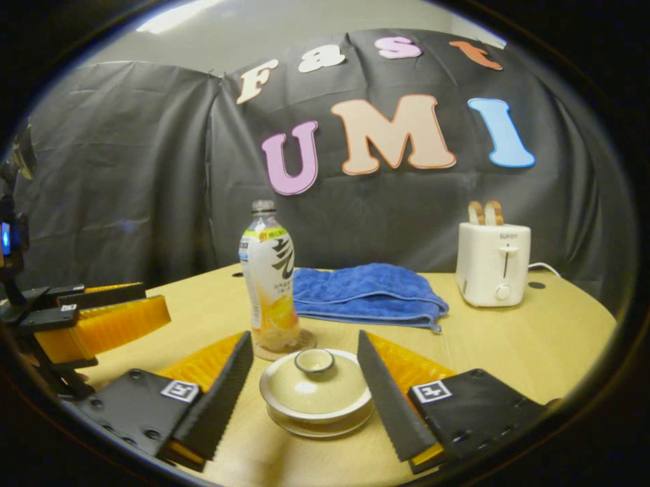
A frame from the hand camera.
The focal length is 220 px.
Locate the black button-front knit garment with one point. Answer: This photo doesn't show any black button-front knit garment.
For this image, is the white toaster less than 60 cm away from the camera? (yes/no) Answer: Yes
